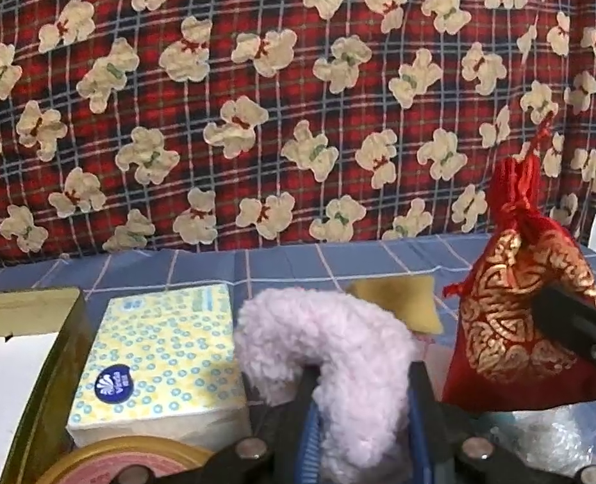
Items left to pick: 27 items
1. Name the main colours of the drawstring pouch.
Red and gold
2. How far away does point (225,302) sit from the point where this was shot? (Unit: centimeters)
25.3 cm
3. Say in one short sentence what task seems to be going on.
A gripper is holding a fluffy pale pink item above a table of assorted things.
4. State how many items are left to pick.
27 items
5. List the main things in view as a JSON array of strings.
["fluffy pale pink item", "drawstring pouch", "patterned tissue pack", "open tin or box", "round lid or tin", "yellowish sponge-like item", "clear plastic wrap", "plaid teddy bear fabric", "blue checked cloth", "gripper"]
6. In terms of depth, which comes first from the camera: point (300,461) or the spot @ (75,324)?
point (300,461)
